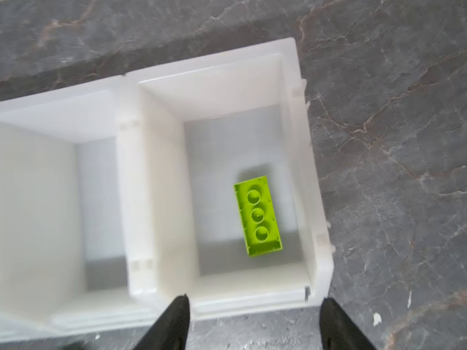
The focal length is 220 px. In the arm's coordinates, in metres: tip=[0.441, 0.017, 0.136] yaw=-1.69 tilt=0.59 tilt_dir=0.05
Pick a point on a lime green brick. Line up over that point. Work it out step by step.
Lime green brick: at (263, 241)
Going straight down, the gripper lands at: (267, 254)
Error right in the image ≈ -0.003 m
Error up in the image ≈ 0.011 m
Image right, in the arm's axes = (cos(yaw), sin(yaw)) = (cos(-1.69), sin(-1.69)) = (-0.119, -0.993)
Image up, in the arm's axes = (-sin(yaw), cos(yaw)) = (0.993, -0.119)
Move = error right * image right + error up * image up = -0.003 * (-0.119, -0.993) + 0.011 * (0.993, -0.119) = (0.011, 0.002) m
New position = tip + move = (0.441, 0.017) + (0.011, 0.002) = (0.452, 0.019) m
Length of the move = sqrt(0.011^2 + 0.002^2) = 0.011 m
Lined up to begin with (within 0.02 m)? 0.011 < 0.02, so yes
